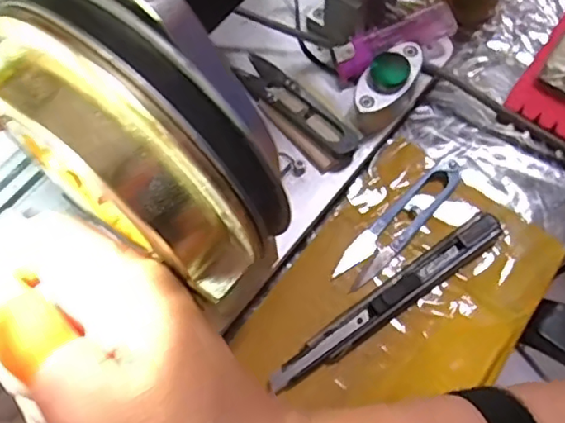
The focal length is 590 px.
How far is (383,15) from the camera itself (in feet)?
1.297

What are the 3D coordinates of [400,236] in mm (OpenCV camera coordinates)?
(70, 15, 349)

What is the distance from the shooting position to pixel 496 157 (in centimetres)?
38.2

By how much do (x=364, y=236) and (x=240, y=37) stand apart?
6.28 inches

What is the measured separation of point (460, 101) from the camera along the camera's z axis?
396 mm

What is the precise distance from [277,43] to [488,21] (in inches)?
6.31

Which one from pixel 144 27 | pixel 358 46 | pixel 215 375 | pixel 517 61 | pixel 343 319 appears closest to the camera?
pixel 144 27

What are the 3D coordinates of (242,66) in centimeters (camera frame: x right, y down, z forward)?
(-2.6, -9.6, 38.9)

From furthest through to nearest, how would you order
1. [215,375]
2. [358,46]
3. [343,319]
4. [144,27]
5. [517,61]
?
[517,61], [358,46], [343,319], [215,375], [144,27]

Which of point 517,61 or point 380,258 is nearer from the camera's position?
point 380,258

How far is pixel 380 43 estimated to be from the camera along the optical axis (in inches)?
14.60

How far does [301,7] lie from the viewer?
408 mm

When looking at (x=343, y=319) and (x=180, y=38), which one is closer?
(x=180, y=38)

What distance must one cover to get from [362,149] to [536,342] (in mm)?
263

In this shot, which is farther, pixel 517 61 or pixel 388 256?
pixel 517 61

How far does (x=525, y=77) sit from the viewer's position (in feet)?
1.272

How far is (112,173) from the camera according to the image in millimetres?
167

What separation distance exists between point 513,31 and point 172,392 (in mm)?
366

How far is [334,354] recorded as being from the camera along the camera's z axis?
0.318m

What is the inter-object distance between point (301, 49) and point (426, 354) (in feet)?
0.691

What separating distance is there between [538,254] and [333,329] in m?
0.133

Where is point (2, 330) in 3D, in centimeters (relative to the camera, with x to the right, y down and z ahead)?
(-8.5, 3.6, 17.9)

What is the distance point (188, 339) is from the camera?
0.190 metres
